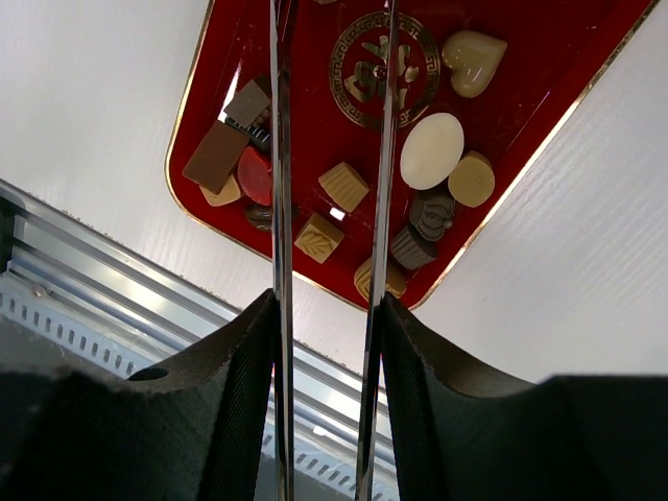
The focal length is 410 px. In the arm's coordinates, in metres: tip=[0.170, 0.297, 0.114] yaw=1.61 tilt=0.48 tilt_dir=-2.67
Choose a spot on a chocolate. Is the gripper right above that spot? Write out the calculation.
Chocolate: pixel (413, 253)
Going straight down, the gripper lands at: (366, 211)
Error right in the image ≈ 0.028 m
Error up in the image ≈ -0.016 m
Image right, in the arm's axes = (cos(yaw), sin(yaw)) = (cos(1.61), sin(1.61)) = (-0.039, 0.999)
Image up, in the arm's axes = (-sin(yaw), cos(yaw)) = (-0.999, -0.039)
Move = error right × image right + error up × image up = 0.028 × (-0.039, 0.999) + (-0.016) × (-0.999, -0.039) = (0.015, 0.029) m
Target = tip + move = (0.170, 0.297) + (0.015, 0.029) = (0.185, 0.326) m
Distance to move = √(0.015² + 0.029²) = 0.033 m
Lined up (within 0.02 m)? 0.033 ≥ 0.02, so no
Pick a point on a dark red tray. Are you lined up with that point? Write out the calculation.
Dark red tray: pixel (562, 41)
Going straight down, the gripper lands at: (366, 211)
Error right in the image ≈ 0.084 m
Error up in the image ≈ 0.089 m
Image right, in the arm's axes = (cos(yaw), sin(yaw)) = (cos(1.61), sin(1.61)) = (-0.039, 0.999)
Image up, in the arm's axes = (-sin(yaw), cos(yaw)) = (-0.999, -0.039)
Move = error right × image right + error up × image up = 0.084 × (-0.039, 0.999) + 0.089 × (-0.999, -0.039) = (-0.092, 0.080) m
Target = tip + move = (0.170, 0.297) + (-0.092, 0.080) = (0.078, 0.377) m
Distance to move = √((-0.092)² + 0.080²) = 0.122 m
Lined up (within 0.02 m)? 0.122 ≥ 0.02, so no
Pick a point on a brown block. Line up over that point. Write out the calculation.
Brown block: pixel (210, 167)
Going straight down, the gripper lands at: (366, 211)
Error right in the image ≈ -0.081 m
Error up in the image ≈ 0.027 m
Image right, in the arm's axes = (cos(yaw), sin(yaw)) = (cos(1.61), sin(1.61)) = (-0.039, 0.999)
Image up, in the arm's axes = (-sin(yaw), cos(yaw)) = (-0.999, -0.039)
Move = error right × image right + error up × image up = -0.081 × (-0.039, 0.999) + 0.027 × (-0.999, -0.039) = (-0.024, -0.082) m
Target = tip + move = (0.170, 0.297) + (-0.024, -0.082) = (0.146, 0.215) m
Distance to move = √((-0.024)² + (-0.082)²) = 0.085 m
Lined up before moving (within 0.02 m)? 0.085 ≥ 0.02, so no
